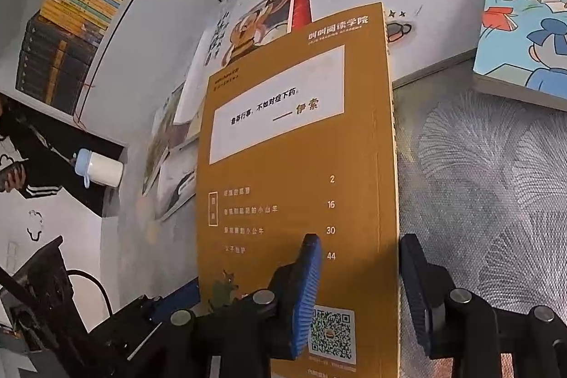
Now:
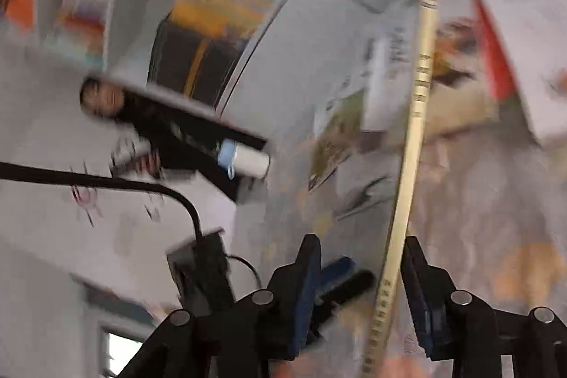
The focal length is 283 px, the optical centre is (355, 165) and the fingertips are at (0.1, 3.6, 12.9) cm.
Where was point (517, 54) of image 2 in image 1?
[317, 18]
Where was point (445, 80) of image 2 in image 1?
[245, 57]
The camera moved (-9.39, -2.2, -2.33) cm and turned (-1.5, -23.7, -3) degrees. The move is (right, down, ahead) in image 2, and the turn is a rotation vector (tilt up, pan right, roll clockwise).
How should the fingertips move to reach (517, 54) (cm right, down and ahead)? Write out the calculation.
Match in image 1: (317, 18)
Lens distortion: too large to triangulate
Depth: about 23.4 cm
Right of the camera: about 16.2 cm
Down from the camera: about -11.2 cm
From the fingertips = (right, down, depth) - fingertips = (16.2, -11.2, 23.4) - (0.1, 3.6, 12.9) = (16.1, -14.8, 10.5) cm
Between the fingers? no
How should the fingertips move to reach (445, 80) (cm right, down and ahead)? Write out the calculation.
Match in image 1: (245, 57)
Lens distortion: too large to triangulate
Depth: about 29.2 cm
Right of the camera: about 10.0 cm
Down from the camera: about -9.5 cm
From the fingertips = (right, down, depth) - fingertips = (10.0, -9.5, 29.2) - (0.1, 3.6, 12.9) = (9.9, -13.1, 16.3) cm
Between the fingers? no
